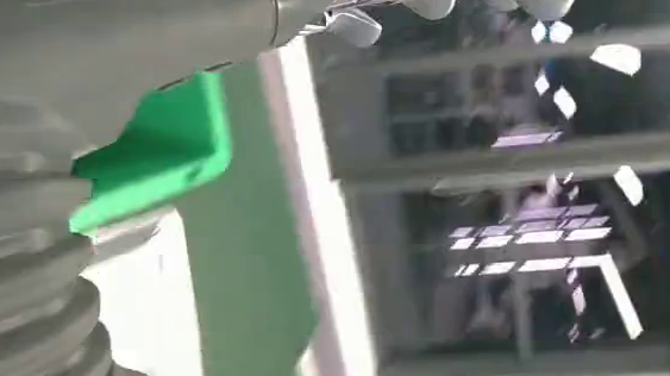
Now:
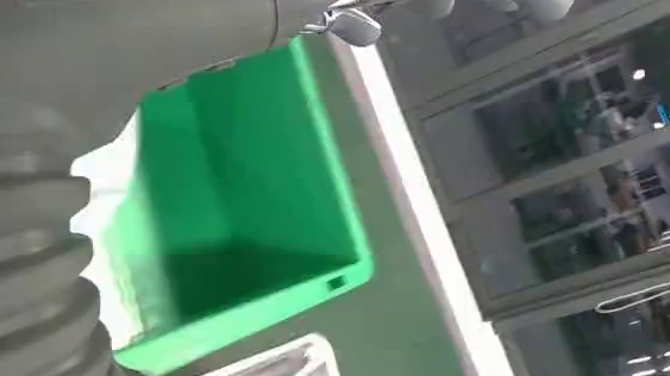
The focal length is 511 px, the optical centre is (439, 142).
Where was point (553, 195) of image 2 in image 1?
[423, 80]
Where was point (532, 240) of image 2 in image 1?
[395, 115]
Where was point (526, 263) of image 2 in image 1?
[384, 136]
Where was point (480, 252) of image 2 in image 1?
[342, 118]
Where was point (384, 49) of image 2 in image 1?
out of view
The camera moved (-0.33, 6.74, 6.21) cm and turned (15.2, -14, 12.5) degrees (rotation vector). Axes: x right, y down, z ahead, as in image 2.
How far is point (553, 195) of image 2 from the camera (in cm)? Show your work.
Match in image 1: (423, 80)
Lens distortion: small
Corrected for the turn = (423, 80) rotated by (-15.2, 14, -12.5) degrees = (551, 207)
Parallax in y = 207 − 195 = 12 px
Pixels from centre = 207 − 142 = 65 px
Depth = (focal length × move down − pixels from centre × move ahead) ÷ parallax = (511 × 6.74 − 65 × 6.21) ÷ 12 = (3444.14 − 403.65) ÷ 12 = 3040.49 ÷ 12 = 253.4 cm
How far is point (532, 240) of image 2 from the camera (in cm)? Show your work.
Match in image 1: (395, 115)
Lens distortion: small
Corrected for the turn = (395, 115) rotated by (-15.2, 14, -12.5) degrees = (531, 249)
Parallax in y = 249 − 240 = 9 px, too small to triangulate
Depth by eye ≈ 261.5 cm
